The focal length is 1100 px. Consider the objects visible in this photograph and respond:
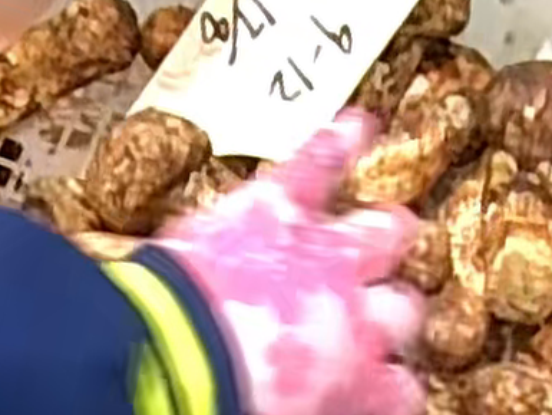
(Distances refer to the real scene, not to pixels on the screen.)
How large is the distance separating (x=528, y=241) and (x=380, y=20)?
0.353 ft

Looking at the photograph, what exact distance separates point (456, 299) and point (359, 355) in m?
0.133

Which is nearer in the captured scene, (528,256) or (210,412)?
(210,412)

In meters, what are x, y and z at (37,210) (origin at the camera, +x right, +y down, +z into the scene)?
(-0.104, 0.001, 0.484)

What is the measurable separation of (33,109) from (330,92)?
0.492 feet

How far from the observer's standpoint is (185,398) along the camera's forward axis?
0.938 feet

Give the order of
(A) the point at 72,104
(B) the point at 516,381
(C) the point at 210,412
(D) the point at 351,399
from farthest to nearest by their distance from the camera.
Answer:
1. (A) the point at 72,104
2. (B) the point at 516,381
3. (D) the point at 351,399
4. (C) the point at 210,412

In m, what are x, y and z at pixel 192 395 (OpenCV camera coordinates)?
(-0.021, 0.048, 0.287)

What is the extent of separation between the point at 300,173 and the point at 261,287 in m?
0.045

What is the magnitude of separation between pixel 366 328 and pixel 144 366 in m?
0.079

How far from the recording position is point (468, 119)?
1.615 ft

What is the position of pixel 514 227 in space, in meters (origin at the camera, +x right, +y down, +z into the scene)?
(0.095, 0.008, 0.444)

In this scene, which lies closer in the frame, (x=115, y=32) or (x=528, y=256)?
(x=528, y=256)

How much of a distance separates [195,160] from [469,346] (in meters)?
0.133

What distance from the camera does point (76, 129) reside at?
531 mm

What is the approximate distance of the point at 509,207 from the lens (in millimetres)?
449

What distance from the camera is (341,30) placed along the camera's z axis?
46.2 cm

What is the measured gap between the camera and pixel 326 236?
340mm

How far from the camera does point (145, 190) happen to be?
436 millimetres

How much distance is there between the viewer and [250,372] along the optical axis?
0.305 meters

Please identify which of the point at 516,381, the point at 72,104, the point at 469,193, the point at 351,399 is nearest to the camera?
the point at 351,399

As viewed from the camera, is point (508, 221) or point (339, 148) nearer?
point (339, 148)

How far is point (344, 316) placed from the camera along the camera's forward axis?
0.325 meters
